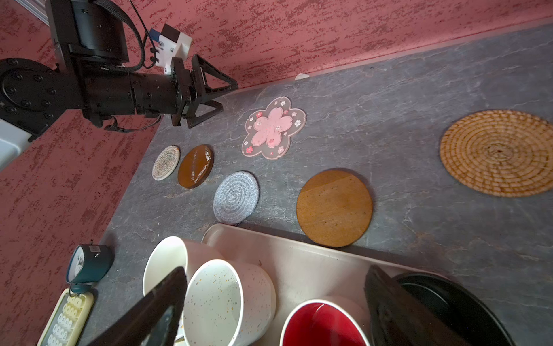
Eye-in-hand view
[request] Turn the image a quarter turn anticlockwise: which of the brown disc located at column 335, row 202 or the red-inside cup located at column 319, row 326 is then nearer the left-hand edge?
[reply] the brown disc
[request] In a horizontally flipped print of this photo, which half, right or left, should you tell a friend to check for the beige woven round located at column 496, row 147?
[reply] left
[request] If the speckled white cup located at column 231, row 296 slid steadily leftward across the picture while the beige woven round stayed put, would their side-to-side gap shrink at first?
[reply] no
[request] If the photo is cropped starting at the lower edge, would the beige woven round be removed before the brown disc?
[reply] no
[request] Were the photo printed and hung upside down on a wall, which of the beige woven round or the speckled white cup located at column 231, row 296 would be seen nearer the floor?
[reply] the beige woven round
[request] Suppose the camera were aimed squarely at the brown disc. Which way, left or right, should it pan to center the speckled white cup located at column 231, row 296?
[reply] left
